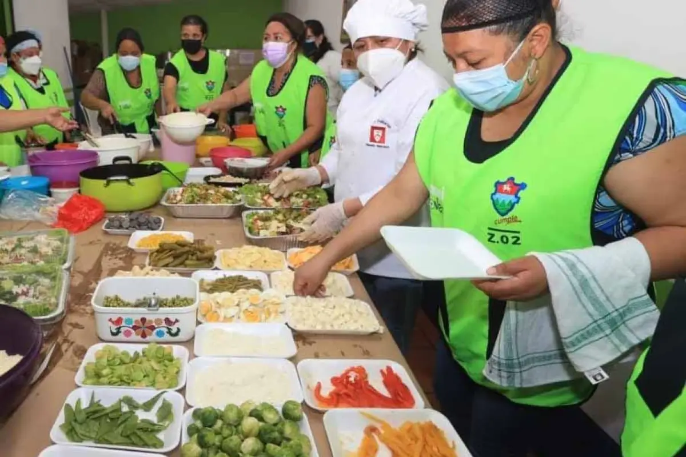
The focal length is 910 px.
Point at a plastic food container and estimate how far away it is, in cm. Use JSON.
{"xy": [144, 317], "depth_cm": 178.4}
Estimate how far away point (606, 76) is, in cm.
164.6
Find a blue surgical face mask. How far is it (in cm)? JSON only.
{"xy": [490, 85], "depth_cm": 171.0}
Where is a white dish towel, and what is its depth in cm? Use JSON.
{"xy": [577, 317], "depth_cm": 161.5}
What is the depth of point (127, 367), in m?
1.695
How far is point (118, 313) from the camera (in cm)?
177.7
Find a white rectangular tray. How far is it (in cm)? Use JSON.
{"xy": [439, 253], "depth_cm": 172.1}
